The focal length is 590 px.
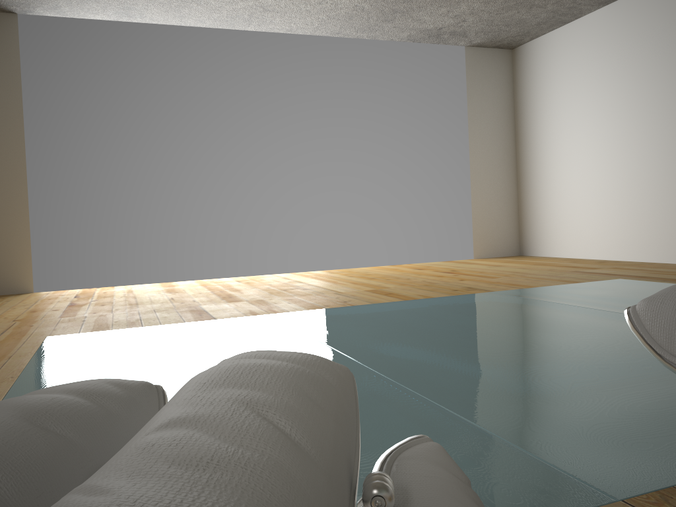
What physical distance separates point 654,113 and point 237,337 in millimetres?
4419

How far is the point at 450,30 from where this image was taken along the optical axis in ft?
20.1

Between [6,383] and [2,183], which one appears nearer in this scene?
[6,383]

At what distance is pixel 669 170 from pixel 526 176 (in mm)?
1885

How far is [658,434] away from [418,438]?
1.01 meters

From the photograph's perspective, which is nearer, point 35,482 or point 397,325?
point 35,482

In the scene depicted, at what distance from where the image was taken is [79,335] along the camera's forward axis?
9.35ft

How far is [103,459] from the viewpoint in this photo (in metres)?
0.39

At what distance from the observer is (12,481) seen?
0.32 metres

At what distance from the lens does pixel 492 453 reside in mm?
1194

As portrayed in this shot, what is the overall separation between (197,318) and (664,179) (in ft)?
13.8

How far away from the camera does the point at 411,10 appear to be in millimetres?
5501

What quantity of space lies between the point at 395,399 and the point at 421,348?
0.64m

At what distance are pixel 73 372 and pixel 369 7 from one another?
14.3 feet

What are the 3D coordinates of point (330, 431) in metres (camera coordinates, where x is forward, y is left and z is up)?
(0.34, 0.00, -0.11)

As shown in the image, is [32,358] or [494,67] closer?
[32,358]

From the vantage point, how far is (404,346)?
2249 mm

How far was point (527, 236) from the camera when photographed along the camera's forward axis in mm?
6869

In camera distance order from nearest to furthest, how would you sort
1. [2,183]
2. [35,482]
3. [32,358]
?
[35,482]
[32,358]
[2,183]

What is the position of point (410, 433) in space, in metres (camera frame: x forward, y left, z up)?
(1.33, -0.17, -0.45)

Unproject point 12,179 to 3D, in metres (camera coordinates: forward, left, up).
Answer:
(5.11, 2.84, 0.49)

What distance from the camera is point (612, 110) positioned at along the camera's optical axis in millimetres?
5599

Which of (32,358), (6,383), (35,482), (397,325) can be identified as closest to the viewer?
(35,482)
